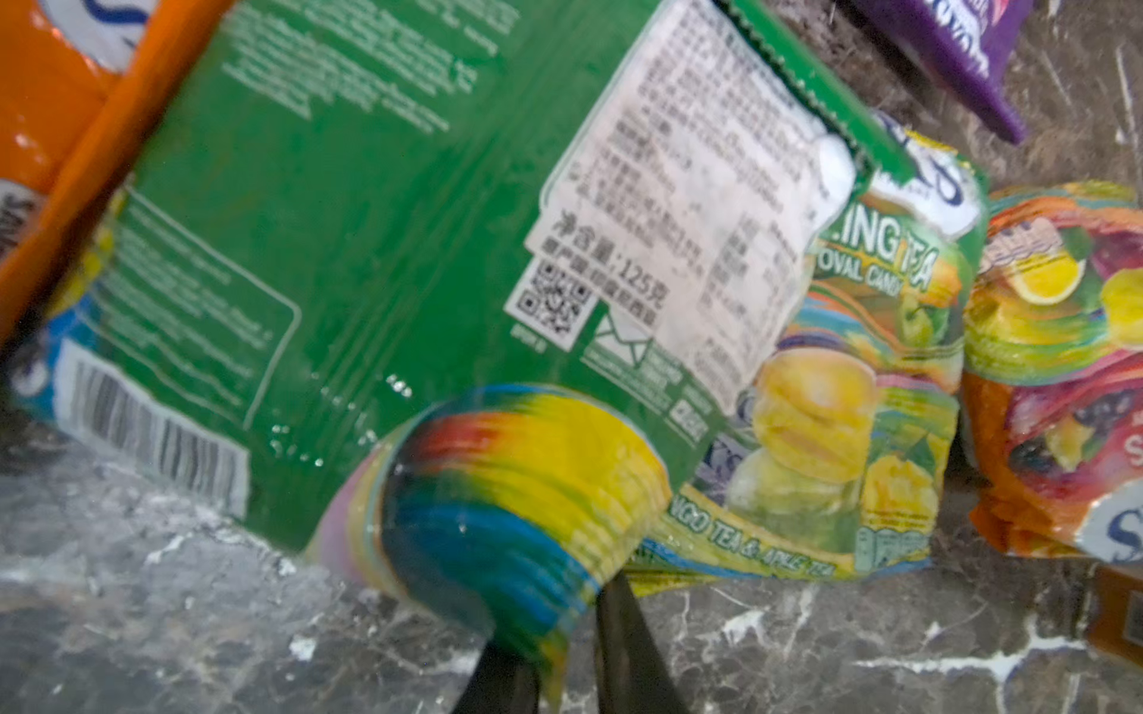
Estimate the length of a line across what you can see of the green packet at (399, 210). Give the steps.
Physical span ≈ 10.8 cm
Edges: (187, 79), (730, 415)
Apparent span = √((730 - 187)² + (415 - 79)²) = 639 px
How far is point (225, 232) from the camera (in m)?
0.061
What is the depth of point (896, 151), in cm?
8.8
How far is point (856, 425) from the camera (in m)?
0.108
